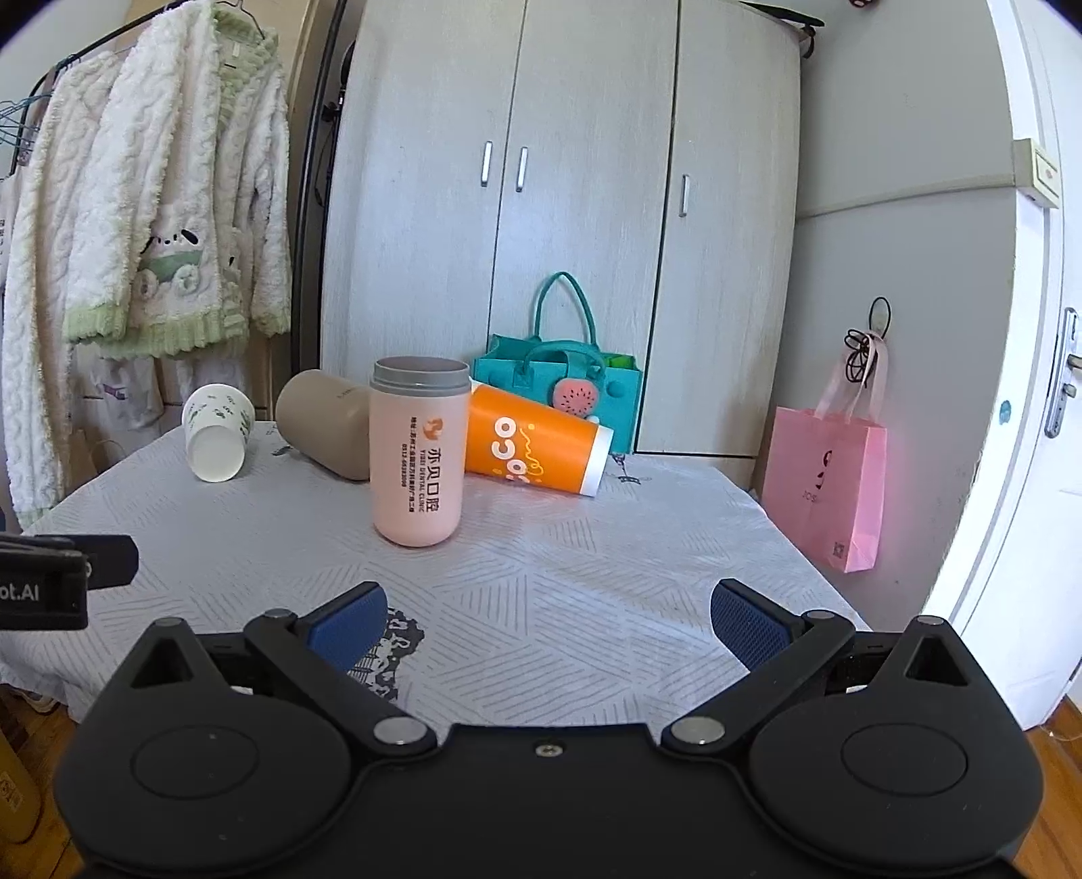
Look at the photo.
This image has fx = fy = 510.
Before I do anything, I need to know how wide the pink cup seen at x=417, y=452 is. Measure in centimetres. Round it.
It's about 6 cm across.
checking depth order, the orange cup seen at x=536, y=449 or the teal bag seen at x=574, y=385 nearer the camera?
Looks like the orange cup.
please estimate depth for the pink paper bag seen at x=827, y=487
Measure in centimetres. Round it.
82 cm, roughly.
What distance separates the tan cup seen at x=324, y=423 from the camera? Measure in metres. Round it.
0.37 m or so.
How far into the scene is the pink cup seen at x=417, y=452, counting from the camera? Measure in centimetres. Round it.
Its depth is about 28 cm.
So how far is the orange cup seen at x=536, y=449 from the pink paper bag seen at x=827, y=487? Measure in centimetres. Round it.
I get 67 cm.
